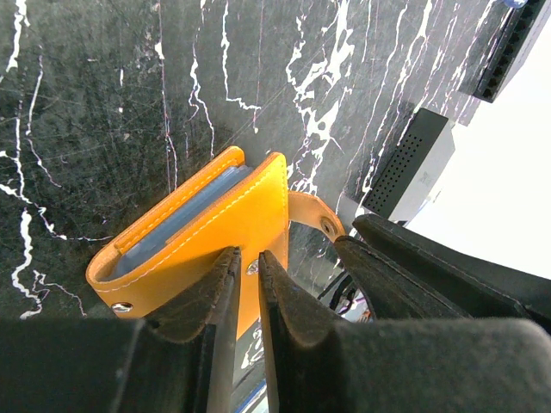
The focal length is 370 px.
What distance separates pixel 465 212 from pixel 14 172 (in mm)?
781

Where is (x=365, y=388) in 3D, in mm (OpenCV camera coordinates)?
(7, 15, 31)

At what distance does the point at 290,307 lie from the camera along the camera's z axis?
0.281ft

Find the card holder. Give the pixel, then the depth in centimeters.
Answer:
(195, 228), 12.0 centimeters

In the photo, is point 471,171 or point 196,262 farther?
point 471,171

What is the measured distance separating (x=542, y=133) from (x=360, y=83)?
533mm

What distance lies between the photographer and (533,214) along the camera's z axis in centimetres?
65.7

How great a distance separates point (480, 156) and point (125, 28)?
2.306 ft

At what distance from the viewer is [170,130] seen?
11.1cm

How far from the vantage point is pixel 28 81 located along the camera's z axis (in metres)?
0.073

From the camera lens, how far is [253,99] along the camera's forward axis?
0.136 meters

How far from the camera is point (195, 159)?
0.128 m

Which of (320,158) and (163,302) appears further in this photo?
(320,158)

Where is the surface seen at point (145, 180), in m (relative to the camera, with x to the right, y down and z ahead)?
(-0.040, -0.008, 0.114)

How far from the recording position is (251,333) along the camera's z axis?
0.936 ft

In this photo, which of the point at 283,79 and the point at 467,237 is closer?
the point at 283,79

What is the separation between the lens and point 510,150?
0.631 metres

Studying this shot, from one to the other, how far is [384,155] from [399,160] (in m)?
0.026

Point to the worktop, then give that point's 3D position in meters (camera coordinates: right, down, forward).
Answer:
(23,103), at (-0.053, -0.022, 0.074)
